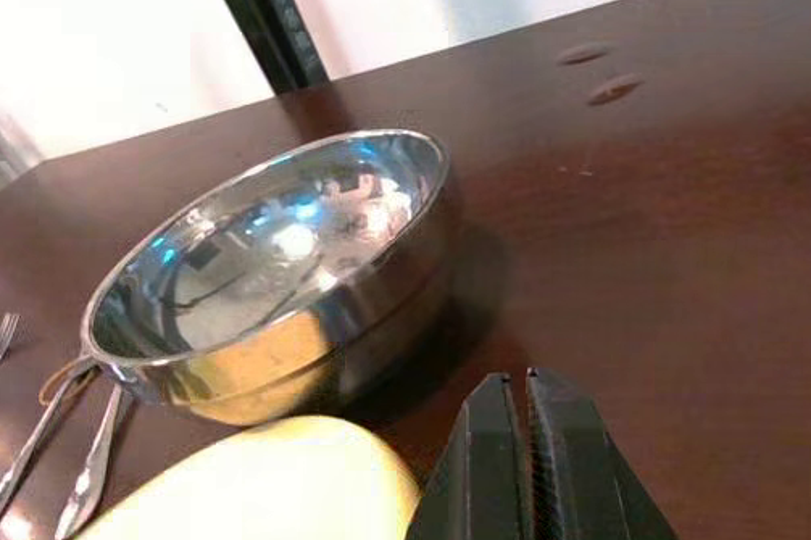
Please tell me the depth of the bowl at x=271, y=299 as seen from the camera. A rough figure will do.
roughly 32 centimetres
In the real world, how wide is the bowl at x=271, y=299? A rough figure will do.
roughly 15 centimetres
